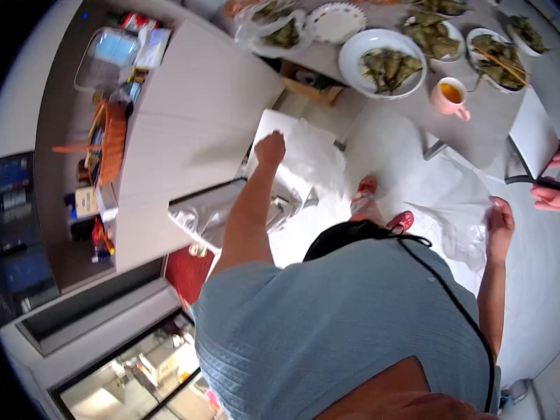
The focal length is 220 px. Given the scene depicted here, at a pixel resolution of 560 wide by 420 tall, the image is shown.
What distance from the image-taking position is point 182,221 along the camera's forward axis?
2.163ft

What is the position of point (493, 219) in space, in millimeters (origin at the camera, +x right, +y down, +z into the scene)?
(414, 15, 269)

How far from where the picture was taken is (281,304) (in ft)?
0.683

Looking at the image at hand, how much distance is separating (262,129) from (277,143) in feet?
1.503

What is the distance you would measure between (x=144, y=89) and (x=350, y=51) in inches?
28.33

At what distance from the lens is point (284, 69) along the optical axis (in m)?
1.068

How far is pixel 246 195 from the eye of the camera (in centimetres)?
46.8

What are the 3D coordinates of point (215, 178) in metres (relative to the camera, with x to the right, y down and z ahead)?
(-0.386, -0.186, 1.238)

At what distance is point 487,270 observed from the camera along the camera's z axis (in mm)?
267

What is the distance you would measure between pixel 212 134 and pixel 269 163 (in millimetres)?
742

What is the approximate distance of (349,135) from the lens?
1.231 metres

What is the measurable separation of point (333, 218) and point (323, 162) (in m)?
0.687

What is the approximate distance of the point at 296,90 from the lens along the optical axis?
116.9 cm

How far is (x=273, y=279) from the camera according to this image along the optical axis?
0.790 ft

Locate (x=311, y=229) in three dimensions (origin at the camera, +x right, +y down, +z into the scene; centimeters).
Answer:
(19.3, 12.1, 131.6)

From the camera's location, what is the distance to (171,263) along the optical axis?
8.122ft
